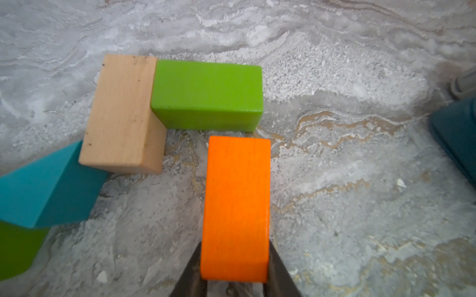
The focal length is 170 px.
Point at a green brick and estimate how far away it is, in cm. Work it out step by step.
Position in the image: (205, 96)
Opposite edges: (152, 93), (262, 98)
Span in the image = sqrt((262 - 152)^2 + (98 - 93)^2) = 110 px
Actual span: about 5.8 cm
Depth = focal length * actual span / span in the image = 170 * 5.8 / 110 = 9.0 cm
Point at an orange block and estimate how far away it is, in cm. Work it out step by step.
Position in the image: (235, 239)
Opposite edges: (204, 207), (269, 211)
Span in the image = sqrt((269 - 204)^2 + (211 - 207)^2) = 65 px
Actual span: about 3.0 cm
Depth = focal length * actual span / span in the image = 170 * 3.0 / 65 = 7.8 cm
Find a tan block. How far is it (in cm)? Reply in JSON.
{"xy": [124, 136], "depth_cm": 8.1}
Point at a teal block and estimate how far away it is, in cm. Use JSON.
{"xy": [50, 191], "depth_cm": 7.3}
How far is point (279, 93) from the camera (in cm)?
12.6
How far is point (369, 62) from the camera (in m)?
0.14
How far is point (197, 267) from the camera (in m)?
0.07
